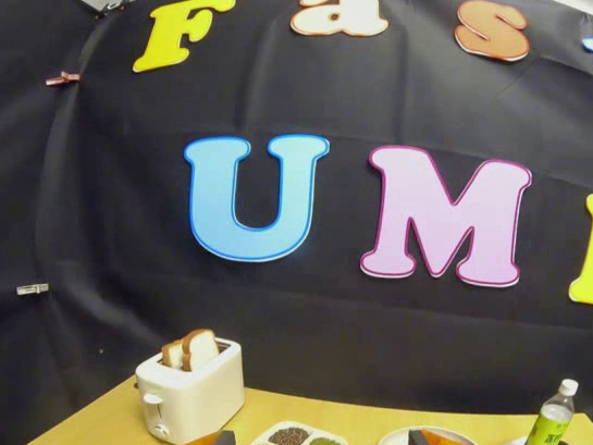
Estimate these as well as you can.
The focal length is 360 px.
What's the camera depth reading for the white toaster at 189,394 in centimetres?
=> 49.8 cm
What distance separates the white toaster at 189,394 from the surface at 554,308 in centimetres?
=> 80.8 cm
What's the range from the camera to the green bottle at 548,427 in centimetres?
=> 36.1 cm
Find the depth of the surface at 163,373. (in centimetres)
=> 52.3 cm
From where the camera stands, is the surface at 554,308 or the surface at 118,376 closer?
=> the surface at 554,308
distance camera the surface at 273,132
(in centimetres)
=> 81.2 cm
